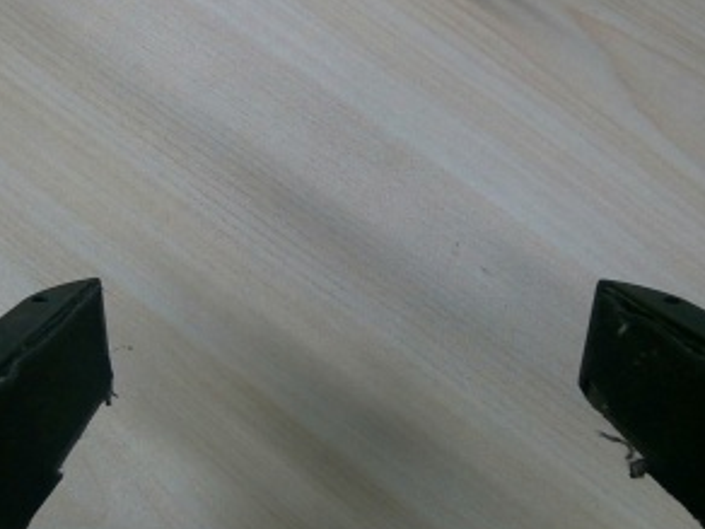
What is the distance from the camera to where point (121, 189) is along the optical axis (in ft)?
0.459

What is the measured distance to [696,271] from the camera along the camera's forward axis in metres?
0.157

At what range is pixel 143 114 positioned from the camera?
0.146 meters

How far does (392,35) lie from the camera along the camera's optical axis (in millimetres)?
162

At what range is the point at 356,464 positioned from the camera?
133 mm

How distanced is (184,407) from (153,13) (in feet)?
0.381

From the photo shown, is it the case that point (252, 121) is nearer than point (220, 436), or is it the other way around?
point (220, 436)

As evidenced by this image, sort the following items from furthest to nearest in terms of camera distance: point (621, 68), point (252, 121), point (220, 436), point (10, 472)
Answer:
1. point (621, 68)
2. point (252, 121)
3. point (220, 436)
4. point (10, 472)

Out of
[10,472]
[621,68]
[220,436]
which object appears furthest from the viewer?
[621,68]

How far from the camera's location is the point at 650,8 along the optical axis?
17.6 cm

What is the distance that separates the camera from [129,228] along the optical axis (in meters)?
0.138

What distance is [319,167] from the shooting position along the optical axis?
149 mm

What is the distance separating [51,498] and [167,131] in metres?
0.100

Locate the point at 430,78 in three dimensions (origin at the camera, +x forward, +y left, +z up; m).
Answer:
(0.160, -0.023, 0.056)

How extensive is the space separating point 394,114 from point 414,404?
0.270ft

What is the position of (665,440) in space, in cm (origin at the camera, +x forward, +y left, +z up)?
(8.0, -4.5, -2.5)

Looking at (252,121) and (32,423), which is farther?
(252,121)

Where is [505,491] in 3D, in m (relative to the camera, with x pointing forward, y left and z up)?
(0.136, -0.038, -0.057)

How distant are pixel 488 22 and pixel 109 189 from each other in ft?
0.410

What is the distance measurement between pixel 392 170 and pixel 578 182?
5.4 cm

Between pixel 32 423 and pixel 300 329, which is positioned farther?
pixel 300 329

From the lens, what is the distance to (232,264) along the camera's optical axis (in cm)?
13.9

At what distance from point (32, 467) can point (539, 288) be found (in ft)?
0.419
